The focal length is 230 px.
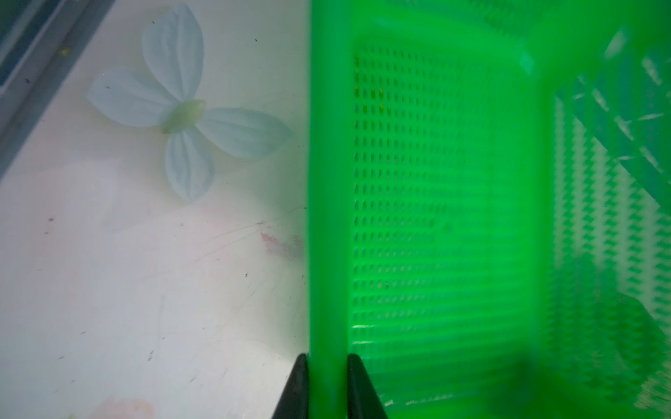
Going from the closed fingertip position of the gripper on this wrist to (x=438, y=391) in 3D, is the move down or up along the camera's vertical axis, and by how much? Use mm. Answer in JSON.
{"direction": "down", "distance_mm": 62}

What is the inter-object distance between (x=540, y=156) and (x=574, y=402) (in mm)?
172

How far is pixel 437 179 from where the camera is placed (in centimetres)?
18.3

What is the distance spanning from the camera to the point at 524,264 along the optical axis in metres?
0.191

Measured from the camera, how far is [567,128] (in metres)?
0.177

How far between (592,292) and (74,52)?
13.99 inches

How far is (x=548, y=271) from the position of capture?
18.5cm

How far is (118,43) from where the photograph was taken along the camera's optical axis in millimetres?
141

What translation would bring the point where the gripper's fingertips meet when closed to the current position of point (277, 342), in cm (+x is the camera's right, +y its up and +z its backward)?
(-3.6, -2.9, -7.9)

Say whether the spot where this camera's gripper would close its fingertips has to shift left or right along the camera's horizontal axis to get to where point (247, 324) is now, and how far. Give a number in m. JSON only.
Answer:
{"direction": "left", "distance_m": 0.056}

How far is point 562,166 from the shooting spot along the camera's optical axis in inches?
7.11

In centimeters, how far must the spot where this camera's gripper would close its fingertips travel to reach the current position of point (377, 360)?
8.2

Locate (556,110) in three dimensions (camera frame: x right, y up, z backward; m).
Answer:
(0.177, 0.084, -0.182)

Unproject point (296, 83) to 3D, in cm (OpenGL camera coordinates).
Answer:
(-2.3, 9.8, -17.3)

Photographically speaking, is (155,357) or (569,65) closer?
(155,357)

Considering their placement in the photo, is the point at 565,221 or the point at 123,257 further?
the point at 565,221

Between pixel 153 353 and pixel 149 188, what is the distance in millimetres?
98

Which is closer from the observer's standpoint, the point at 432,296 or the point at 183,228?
the point at 183,228

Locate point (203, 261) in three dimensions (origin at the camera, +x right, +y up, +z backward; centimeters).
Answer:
(-8.3, -2.2, -15.8)

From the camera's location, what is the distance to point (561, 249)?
0.179 m

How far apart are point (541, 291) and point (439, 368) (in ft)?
0.337

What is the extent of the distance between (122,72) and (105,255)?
10.4cm

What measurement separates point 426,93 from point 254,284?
187 millimetres

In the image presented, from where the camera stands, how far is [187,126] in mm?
153

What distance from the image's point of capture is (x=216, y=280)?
160 millimetres
